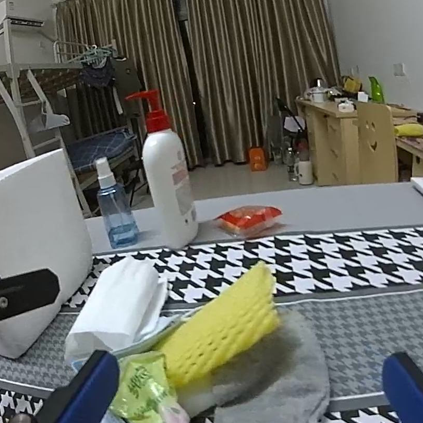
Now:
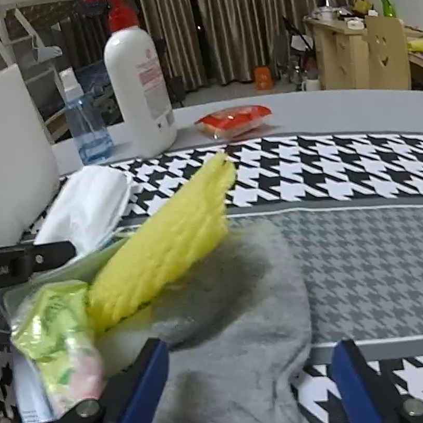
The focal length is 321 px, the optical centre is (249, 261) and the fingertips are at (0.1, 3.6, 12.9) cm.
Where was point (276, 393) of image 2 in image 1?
out of view
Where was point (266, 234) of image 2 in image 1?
[296, 321]
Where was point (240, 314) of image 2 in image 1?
[278, 378]
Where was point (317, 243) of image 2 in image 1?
[327, 327]
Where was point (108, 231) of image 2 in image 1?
[155, 314]
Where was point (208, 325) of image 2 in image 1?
[253, 387]
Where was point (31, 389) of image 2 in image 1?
out of view
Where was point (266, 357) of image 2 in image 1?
[299, 406]
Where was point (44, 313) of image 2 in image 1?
[131, 381]
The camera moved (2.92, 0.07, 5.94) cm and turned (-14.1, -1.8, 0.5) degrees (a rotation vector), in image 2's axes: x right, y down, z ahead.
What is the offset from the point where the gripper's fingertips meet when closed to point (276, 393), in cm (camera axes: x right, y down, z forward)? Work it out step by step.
Match in image 1: out of view, so can't triangulate
Depth by eye ≈ 12.0 cm
Right of the camera ≈ 1.1 cm
Down from the camera ≈ 5.2 cm
From the fingertips = (right, down, depth) - fingertips = (1.1, 5.2, 12.0) - (0.1, 3.6, 12.9) = (1.0, 1.6, -0.9) cm
Between the fingers? maybe
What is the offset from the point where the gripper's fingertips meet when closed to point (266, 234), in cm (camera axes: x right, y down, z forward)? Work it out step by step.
Match in image 1: (296, 321)
Lens distortion: small
Corrected for the turn = (296, 321) rotated by (14.1, 1.8, -0.5) degrees = (306, 241)
Disparity in x = 306 - 266 = 40 px
Pixels from centre = 306 - 249 = 57 px
Depth = (focal length × move right - pixels from centre × move ahead) / disparity = (321 × 2.92 - 57 × 5.94) / 40 = (937.32 - 338.58) / 40 = 598.74 / 40 = 15.0 cm
Right of the camera = (x - centre x) × depth / focal length = (266 - 249) × 15.0 / 321 = 0.8 cm
Down from the camera = (y - centre y) × depth / focal length = (234 - 261) × 15.0 / 321 = -1.3 cm
From the fingertips = (right, down, depth) - fingertips = (0.8, -1.3, 15.0) - (0.1, 3.6, 12.9) = (0.7, -4.9, 2.1) cm
Between the fingers? no
